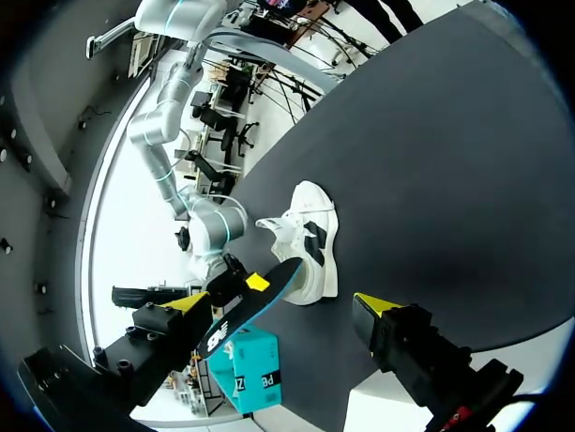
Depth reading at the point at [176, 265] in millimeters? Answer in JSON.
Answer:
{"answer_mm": 2816}
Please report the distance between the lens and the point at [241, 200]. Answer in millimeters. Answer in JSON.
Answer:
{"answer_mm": 960}
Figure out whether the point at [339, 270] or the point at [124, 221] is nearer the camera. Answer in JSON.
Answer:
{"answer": "point at [339, 270]"}
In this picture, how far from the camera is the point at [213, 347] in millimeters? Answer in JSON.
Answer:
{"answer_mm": 243}
